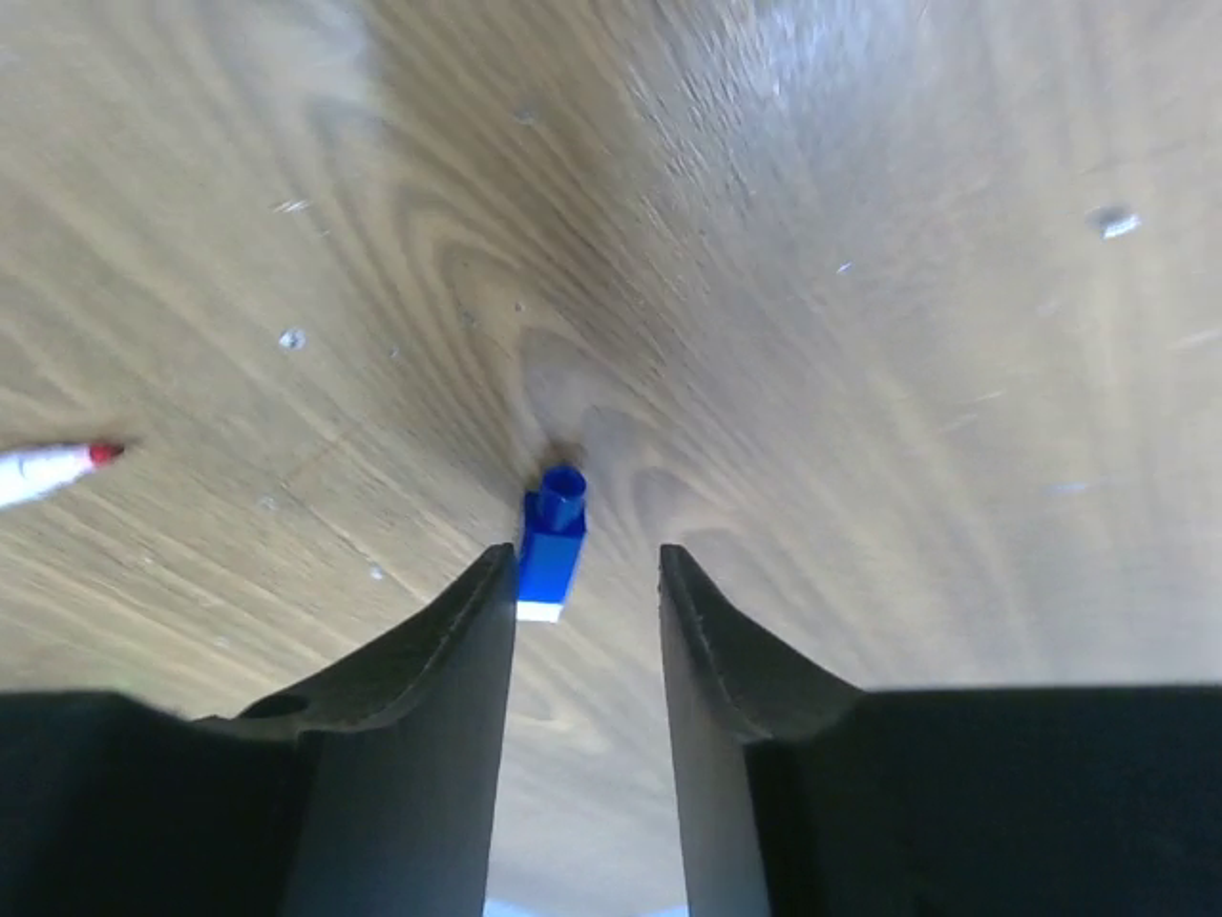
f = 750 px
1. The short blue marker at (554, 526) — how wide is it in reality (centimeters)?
1.2cm
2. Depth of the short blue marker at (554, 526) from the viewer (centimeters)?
15.2cm
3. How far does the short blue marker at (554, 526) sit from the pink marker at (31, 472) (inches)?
3.8in
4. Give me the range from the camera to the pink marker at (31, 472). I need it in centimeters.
13.5cm
